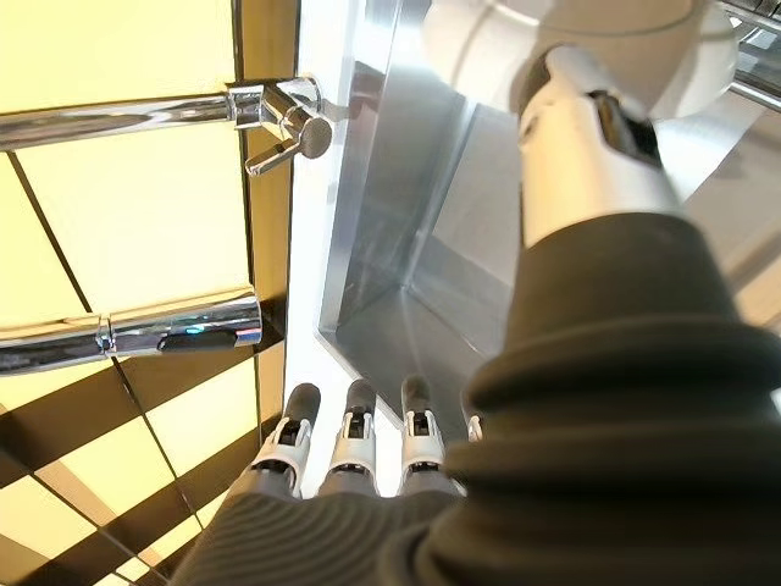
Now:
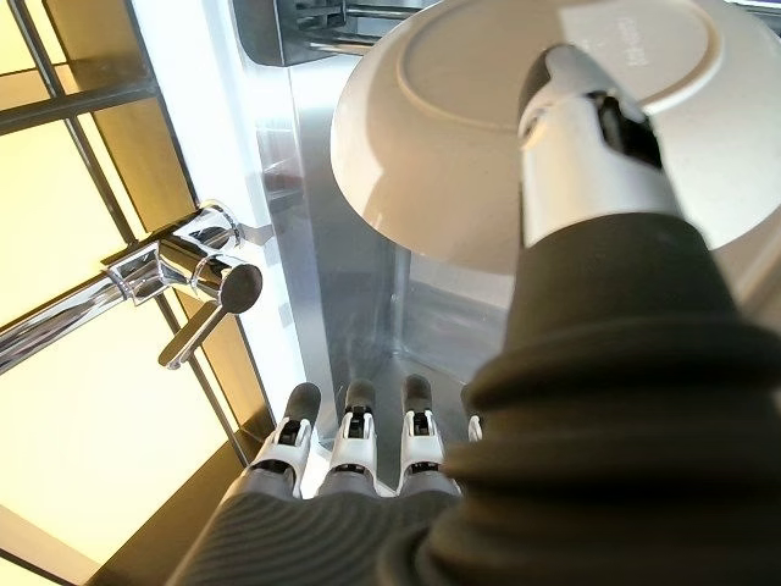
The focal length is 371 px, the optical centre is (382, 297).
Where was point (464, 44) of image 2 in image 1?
out of view
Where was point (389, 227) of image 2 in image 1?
[444, 74]
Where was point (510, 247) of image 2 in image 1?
[511, 90]
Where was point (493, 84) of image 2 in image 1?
out of view
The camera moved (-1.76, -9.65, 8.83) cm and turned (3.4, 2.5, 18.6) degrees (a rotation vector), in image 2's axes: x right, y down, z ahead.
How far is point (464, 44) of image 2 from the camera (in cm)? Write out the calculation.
Same point in image 1: out of view, so can't triangulate
Depth by eye ≈ 15.8 cm
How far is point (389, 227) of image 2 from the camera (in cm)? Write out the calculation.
Same point in image 1: (444, 74)
Lens distortion: small
Corrected for the turn = (444, 74) rotated by (-3.4, -2.5, -18.6) degrees = (358, 98)
Parallax in y = 98 − 227 = -129 px
Pixels from centre = 98 − 297 = -199 px
Depth = (focal length × move down − pixels from centre × move ahead) / parallax = (371 × (-9.65) − (-199) × 8.83) / (-129) = (-3580.15 − (-1757.17)) / (-129) = -1822.98 / (-129) = 14.1 cm
